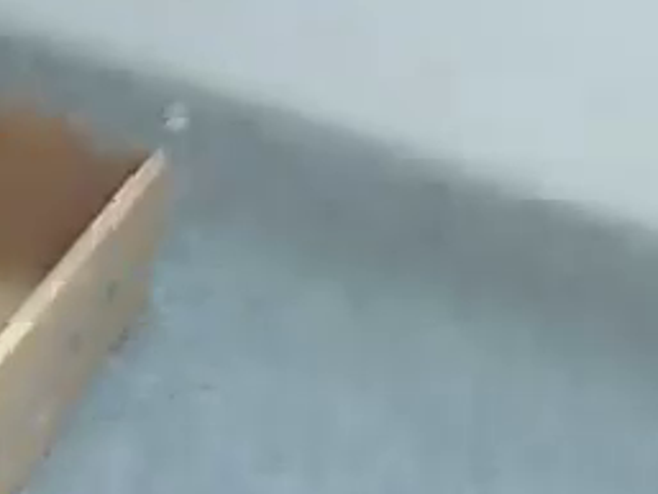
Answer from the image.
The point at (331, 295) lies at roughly 35.3 centimeters from the camera.
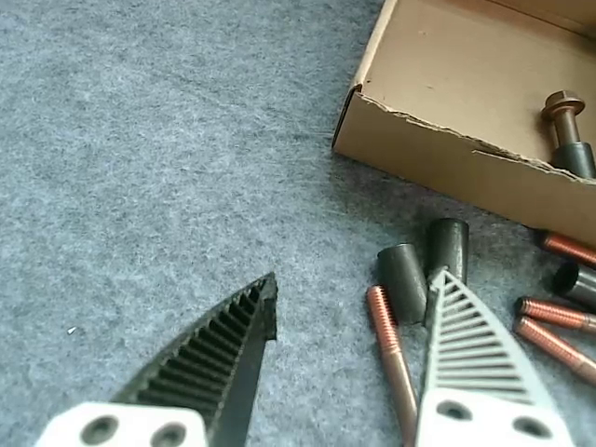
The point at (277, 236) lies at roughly 20.1 centimeters from the camera.
